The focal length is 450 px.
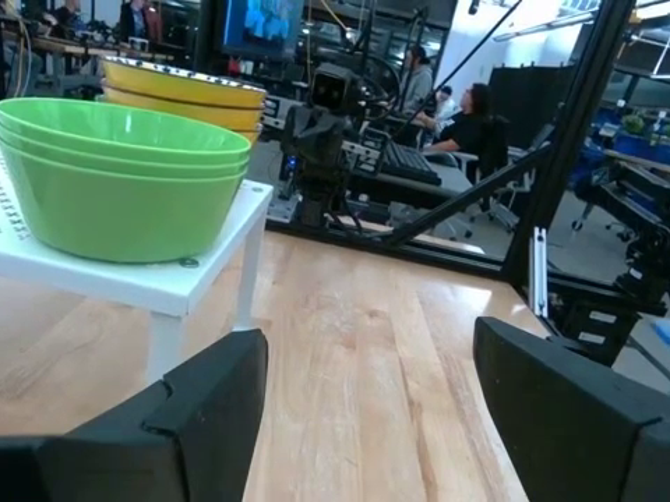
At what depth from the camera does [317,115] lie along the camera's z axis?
56.8 centimetres

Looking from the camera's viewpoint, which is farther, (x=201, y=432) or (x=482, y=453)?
(x=482, y=453)

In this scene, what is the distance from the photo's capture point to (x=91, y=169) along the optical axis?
7.16 inches

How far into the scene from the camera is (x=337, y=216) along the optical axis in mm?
814

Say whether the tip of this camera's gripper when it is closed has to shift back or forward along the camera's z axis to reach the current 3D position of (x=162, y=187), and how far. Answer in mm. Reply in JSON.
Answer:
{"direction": "forward", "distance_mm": 86}

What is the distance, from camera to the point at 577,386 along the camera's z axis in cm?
7.0

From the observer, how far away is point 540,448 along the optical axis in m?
0.079

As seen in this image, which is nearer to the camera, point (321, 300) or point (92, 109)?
point (92, 109)

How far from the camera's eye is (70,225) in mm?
197

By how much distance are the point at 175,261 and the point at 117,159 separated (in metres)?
0.065

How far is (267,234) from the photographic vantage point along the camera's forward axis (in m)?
0.751

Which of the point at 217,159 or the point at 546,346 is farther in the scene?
the point at 217,159

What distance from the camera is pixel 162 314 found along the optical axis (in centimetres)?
22.1

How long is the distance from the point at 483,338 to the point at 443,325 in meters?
0.503

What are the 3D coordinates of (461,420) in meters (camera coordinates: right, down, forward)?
(0.116, 0.157, 0.417)

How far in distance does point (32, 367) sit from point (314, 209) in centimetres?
49.1

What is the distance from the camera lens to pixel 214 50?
3.475 feet

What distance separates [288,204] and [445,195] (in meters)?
0.438

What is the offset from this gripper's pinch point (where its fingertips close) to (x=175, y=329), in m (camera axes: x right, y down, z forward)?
(-0.088, 0.019, 0.114)

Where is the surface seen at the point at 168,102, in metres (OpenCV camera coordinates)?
(-0.110, -0.098, 0.296)

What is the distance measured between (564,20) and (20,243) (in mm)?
4500

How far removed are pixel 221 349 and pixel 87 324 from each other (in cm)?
40.2

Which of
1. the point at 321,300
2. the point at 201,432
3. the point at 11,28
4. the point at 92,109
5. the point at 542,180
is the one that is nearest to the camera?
the point at 201,432

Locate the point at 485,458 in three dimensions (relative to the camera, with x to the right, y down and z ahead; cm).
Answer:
(12.6, 17.4, 37.8)

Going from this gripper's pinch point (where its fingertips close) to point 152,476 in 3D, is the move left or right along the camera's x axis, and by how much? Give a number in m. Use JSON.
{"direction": "left", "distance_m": 0.029}

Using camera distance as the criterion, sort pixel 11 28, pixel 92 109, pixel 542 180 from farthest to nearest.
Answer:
1. pixel 11 28
2. pixel 542 180
3. pixel 92 109

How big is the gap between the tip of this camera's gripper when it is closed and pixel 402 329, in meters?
0.457
